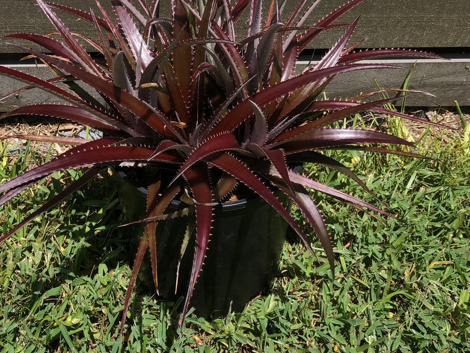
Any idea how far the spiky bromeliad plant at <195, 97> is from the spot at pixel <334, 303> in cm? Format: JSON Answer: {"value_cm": 39.7}
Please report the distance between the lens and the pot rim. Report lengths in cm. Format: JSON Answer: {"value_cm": 84.9}
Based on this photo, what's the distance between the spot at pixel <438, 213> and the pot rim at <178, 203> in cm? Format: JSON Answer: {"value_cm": 52.2}
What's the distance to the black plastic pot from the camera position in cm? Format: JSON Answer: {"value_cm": 90.7}
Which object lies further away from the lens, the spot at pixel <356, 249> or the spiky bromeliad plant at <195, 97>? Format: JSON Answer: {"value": "spot at pixel <356, 249>"}
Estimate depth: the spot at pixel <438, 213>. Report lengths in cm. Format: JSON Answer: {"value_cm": 114.2}
